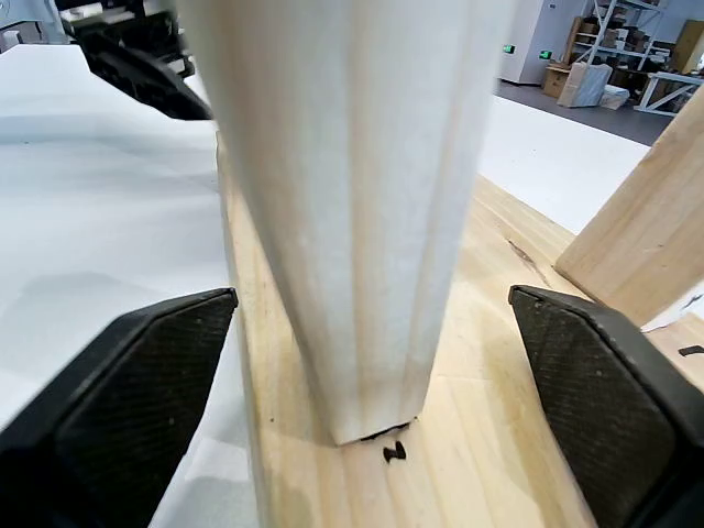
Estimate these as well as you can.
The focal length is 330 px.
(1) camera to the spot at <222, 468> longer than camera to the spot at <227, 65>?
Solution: yes
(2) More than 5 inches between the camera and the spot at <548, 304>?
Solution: no
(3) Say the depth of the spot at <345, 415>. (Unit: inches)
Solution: 2.9 inches
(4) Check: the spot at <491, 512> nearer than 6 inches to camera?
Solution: yes
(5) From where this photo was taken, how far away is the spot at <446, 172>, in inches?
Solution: 1.9 inches
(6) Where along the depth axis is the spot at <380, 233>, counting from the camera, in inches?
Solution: 2.0 inches
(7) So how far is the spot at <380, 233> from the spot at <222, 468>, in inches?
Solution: 3.2 inches
